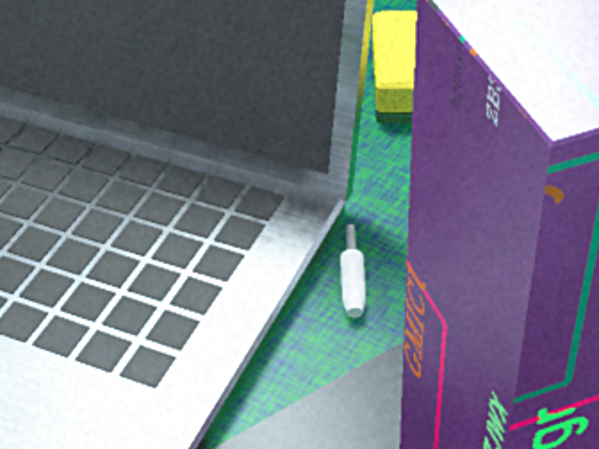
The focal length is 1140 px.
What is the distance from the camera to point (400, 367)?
43.5 centimetres

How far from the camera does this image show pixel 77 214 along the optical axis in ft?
1.586

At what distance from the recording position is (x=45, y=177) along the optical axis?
0.501m

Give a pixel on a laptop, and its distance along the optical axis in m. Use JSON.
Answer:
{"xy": [2, 152], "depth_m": 0.516}

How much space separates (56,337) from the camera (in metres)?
0.435

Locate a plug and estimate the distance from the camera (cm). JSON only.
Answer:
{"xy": [352, 275], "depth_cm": 45.8}

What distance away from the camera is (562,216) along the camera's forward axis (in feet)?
0.706
